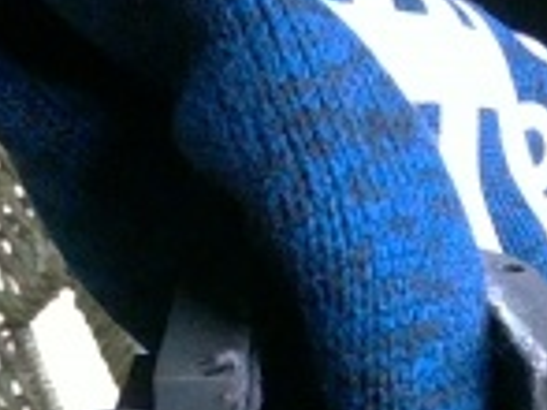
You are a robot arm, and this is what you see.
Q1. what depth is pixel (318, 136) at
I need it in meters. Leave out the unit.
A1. 0.082

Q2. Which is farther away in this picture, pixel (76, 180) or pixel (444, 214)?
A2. pixel (76, 180)

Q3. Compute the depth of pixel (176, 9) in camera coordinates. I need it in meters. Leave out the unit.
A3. 0.088

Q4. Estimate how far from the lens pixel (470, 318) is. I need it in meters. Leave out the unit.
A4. 0.084

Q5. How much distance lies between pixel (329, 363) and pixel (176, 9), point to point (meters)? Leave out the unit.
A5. 0.041

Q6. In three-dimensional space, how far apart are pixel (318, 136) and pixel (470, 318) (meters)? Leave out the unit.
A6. 0.025

